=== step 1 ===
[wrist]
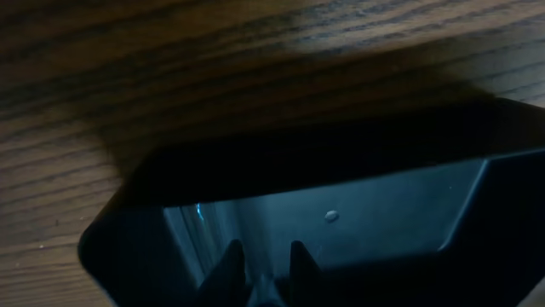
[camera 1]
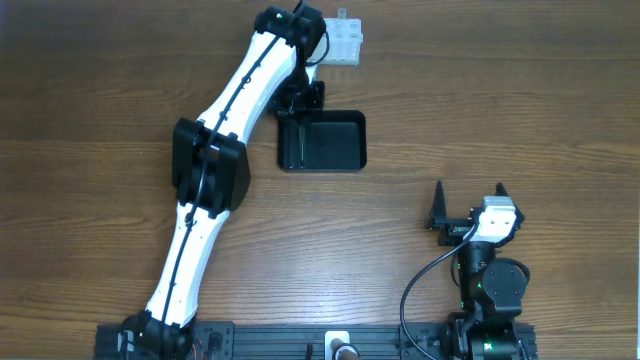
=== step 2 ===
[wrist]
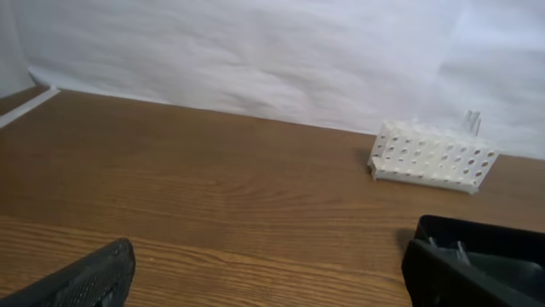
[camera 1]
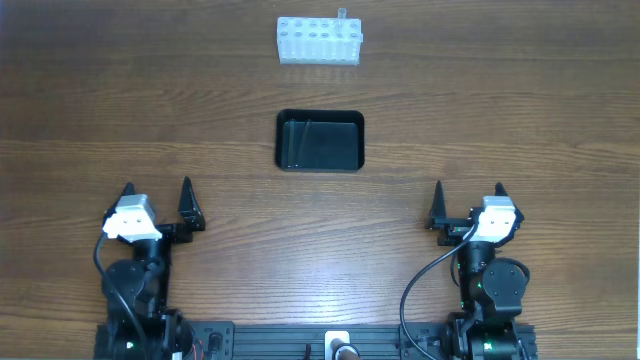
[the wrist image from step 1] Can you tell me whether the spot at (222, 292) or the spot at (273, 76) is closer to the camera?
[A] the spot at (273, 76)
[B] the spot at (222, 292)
[B]
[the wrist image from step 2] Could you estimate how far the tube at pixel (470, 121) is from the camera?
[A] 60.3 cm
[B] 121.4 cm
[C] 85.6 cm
[A]
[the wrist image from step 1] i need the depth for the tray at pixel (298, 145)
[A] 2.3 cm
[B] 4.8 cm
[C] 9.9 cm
[C]
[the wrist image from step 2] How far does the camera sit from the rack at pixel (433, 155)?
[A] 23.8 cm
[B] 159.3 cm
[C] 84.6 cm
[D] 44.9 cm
[D]
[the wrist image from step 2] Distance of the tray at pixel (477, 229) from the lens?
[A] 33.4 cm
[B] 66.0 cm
[A]
